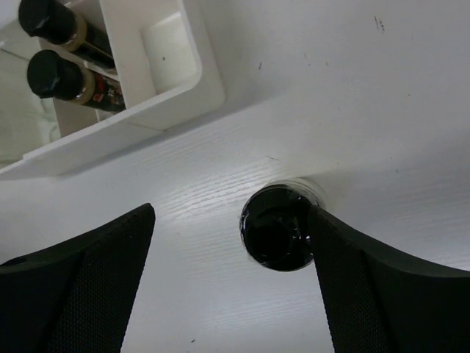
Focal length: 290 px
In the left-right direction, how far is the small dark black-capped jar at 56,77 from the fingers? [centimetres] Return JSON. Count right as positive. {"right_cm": -15.2}
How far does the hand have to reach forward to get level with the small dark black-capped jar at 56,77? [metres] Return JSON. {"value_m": 0.135}
